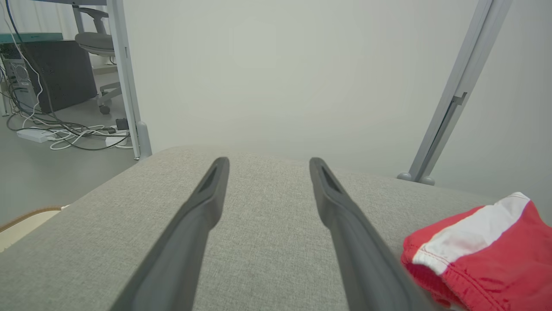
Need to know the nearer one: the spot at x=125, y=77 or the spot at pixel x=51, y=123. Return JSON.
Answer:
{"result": "spot at x=125, y=77"}
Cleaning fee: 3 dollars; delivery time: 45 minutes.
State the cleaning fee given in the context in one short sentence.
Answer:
The cleaning fee is 3 dollars.
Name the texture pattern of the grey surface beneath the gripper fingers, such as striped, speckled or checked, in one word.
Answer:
Speckled
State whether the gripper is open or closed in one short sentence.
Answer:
The gripper is open.
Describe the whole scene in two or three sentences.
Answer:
Two dark gripper fingers reach over a grey fabric-like surface, with a red and white cloth item lying at the right. A pale panel with metal posts stands behind it. At the upper left, part of an office chair, a dark box-shaped object and tangled cables can be seen on a grey floor.
